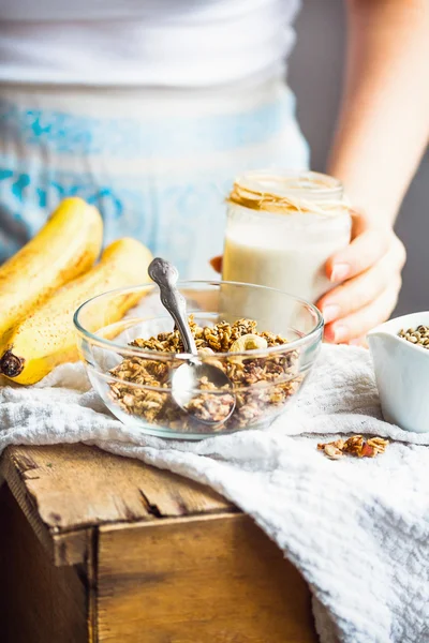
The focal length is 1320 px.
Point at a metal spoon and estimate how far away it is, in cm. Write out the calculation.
Location: (193, 365)
Endpoints: (157, 258), (215, 423)
Size in pixels = √((215 − 157)² + (423 − 258)²) = 175 px
Physical size ≈ 10.4 cm
Depth = focal length × physical size / size in pixels = 1320 × 10.4 / 175 = 78.4 cm
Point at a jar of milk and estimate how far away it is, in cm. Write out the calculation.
Location: (285, 230)
Endpoints: (245, 282), (328, 176)
Size in pixels = √((328 − 245)² + (282 − 176)²) = 135 px
Physical size ≈ 10.0 cm
Depth = focal length × physical size / size in pixels = 1320 × 10.0 / 135 = 97.8 cm
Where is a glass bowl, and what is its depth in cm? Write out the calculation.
Location: (156, 368)
Endpoints: (83, 357), (316, 350)
Size in pixels = √((316 − 83)² + (357 − 350)²) = 233 px
Physical size ≈ 14.4 cm
Depth = focal length × physical size / size in pixels = 1320 × 14.4 / 233 = 81.6 cm
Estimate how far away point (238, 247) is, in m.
0.983
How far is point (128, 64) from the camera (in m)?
1.163
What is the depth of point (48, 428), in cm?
80.6
